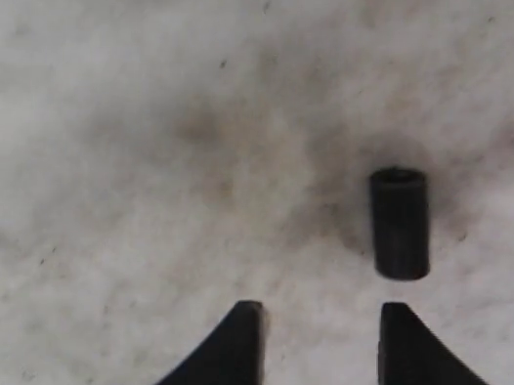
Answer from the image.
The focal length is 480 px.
The range from the camera to the short black sleeve @ (x=400, y=222) is 0.146 m.
The breadth of the short black sleeve @ (x=400, y=222) is about 0.018 m.
At full length, the short black sleeve @ (x=400, y=222) measures close to 0.036 m.
